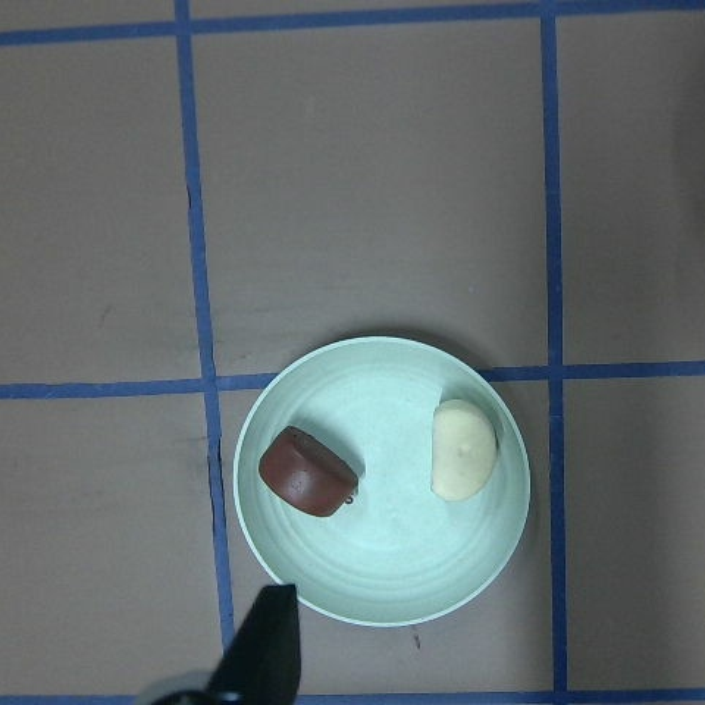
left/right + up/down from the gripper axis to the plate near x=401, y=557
left 4.6cm and down 12.0cm
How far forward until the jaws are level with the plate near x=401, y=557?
about 31.1cm
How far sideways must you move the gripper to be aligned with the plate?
left 4.6cm
